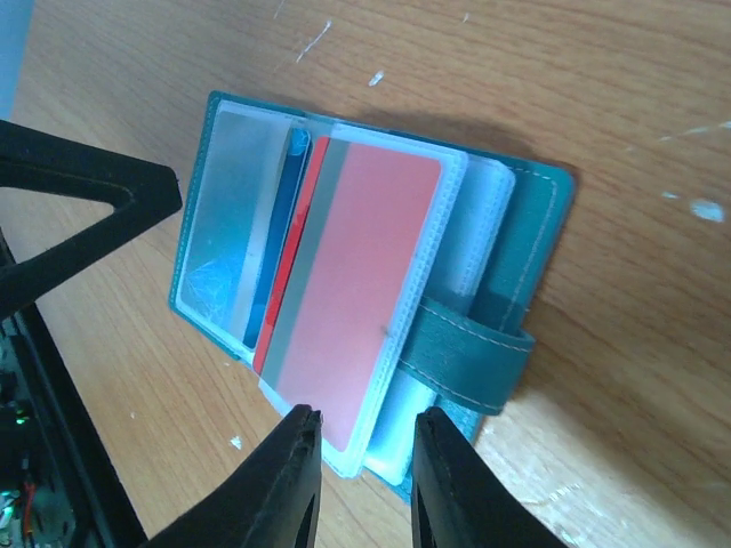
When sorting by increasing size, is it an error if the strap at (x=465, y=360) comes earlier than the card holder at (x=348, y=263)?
No.
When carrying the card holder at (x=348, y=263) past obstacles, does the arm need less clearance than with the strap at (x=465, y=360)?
No.
